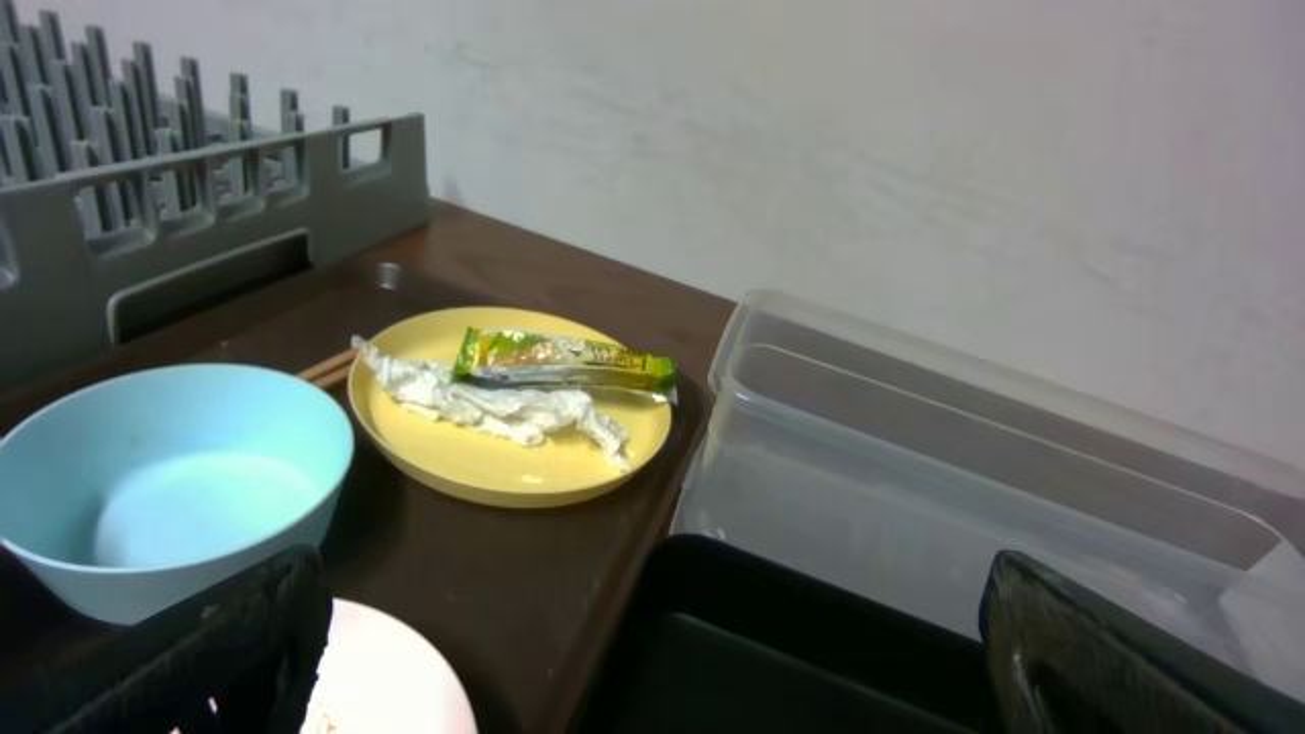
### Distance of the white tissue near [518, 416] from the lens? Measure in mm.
around 389 mm

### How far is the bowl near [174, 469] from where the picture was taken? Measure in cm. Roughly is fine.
around 29 cm

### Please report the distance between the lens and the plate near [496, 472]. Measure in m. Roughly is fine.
around 0.35 m

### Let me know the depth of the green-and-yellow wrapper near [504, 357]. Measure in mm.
around 390 mm

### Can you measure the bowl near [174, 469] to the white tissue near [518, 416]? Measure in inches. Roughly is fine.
around 7 in

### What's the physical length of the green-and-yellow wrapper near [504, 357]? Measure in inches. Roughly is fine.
around 5 in

